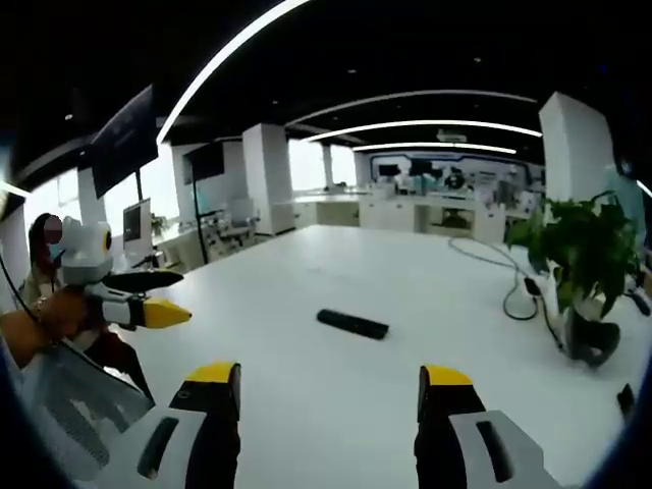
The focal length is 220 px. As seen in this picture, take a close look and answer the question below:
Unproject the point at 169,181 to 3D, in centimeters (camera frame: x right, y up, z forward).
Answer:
(-288.4, 145.6, 294.7)

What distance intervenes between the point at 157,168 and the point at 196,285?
12.220 ft

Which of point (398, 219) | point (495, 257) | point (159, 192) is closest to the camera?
point (495, 257)

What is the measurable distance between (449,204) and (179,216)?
170.01 inches

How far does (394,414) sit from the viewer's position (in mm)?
221

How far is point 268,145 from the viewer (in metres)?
3.536

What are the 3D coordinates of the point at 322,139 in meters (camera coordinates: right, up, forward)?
(-0.137, 3.029, 4.709)

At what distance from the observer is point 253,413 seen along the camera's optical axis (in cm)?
23.3

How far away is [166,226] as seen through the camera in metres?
2.485

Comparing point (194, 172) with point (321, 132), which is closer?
point (194, 172)

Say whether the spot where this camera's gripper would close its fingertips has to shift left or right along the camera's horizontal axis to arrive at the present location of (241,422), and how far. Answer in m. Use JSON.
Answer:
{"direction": "left", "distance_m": 0.128}

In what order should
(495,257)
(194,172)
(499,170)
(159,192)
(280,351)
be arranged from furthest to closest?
(499,170), (159,192), (194,172), (495,257), (280,351)

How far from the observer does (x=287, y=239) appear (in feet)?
3.595

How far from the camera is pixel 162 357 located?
316 mm

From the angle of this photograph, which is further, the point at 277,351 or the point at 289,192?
the point at 289,192

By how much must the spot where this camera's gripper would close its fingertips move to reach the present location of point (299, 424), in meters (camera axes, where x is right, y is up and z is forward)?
(-0.049, -0.156, 0.092)

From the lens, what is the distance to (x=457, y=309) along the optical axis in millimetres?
416

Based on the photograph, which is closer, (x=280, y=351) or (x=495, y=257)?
(x=280, y=351)

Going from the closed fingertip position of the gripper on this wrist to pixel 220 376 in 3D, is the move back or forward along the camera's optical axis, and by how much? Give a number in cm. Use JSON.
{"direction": "back", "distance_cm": 4.1}

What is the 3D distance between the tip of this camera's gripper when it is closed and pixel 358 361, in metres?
0.228

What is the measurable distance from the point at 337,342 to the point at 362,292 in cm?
19.0

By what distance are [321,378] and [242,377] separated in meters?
0.129

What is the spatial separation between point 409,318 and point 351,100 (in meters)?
3.949

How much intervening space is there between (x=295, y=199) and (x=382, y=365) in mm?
4067

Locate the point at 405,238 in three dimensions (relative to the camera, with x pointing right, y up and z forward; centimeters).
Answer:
(36.4, 10.6, 95.8)

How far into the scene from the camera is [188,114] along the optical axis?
2335mm

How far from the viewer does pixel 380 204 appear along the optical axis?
2702 millimetres
